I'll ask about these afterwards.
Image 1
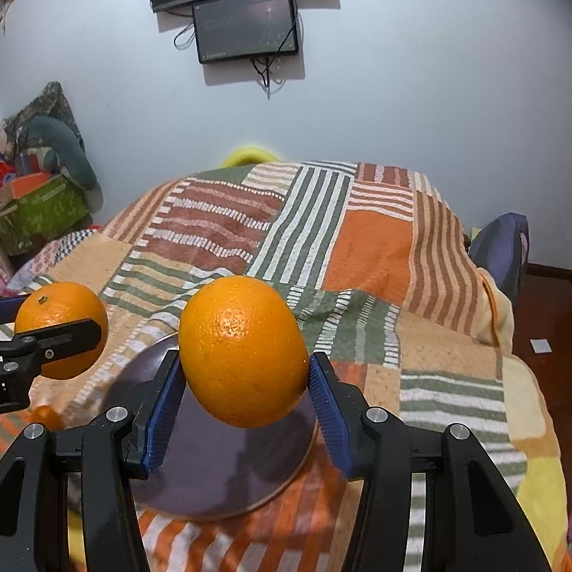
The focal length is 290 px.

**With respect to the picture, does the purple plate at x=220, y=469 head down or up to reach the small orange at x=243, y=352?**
Up.

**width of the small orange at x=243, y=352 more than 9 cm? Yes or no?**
No.

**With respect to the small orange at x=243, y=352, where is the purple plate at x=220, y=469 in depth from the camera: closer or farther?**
Farther.

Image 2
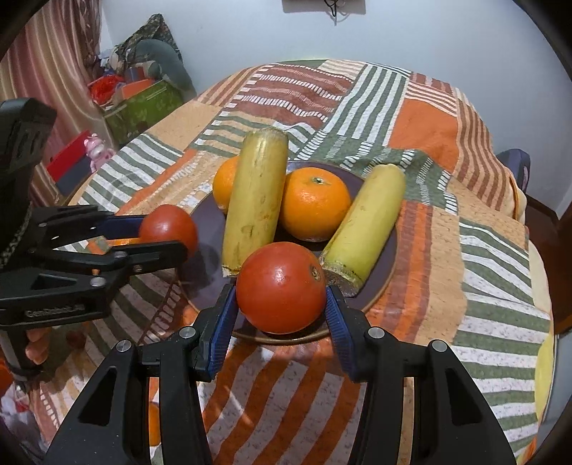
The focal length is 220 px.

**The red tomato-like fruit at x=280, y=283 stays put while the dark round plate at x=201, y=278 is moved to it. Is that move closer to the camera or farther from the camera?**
Closer.

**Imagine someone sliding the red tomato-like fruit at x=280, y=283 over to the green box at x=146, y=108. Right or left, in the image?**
Left.

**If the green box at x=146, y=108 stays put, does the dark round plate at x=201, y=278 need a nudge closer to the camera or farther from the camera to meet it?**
Farther.

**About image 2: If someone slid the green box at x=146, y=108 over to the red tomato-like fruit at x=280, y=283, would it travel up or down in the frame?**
Down.

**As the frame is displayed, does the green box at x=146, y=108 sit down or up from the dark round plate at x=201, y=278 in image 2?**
Up.

